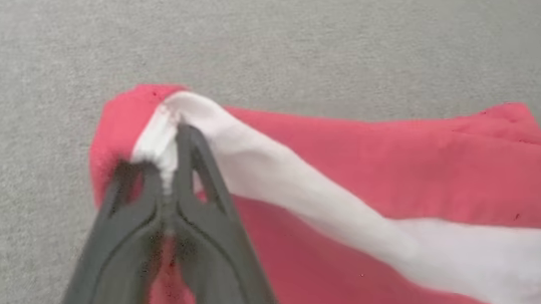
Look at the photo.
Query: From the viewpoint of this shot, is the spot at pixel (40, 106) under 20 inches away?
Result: Yes
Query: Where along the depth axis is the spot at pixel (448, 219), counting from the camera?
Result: The spot at pixel (448, 219) sits about 8.4 inches away.
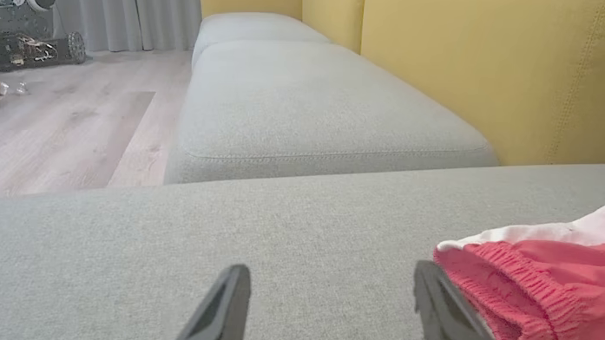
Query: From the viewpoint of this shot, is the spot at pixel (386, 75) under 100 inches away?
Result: Yes
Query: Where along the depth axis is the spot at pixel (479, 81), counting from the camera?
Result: The spot at pixel (479, 81) sits about 34.3 inches away.
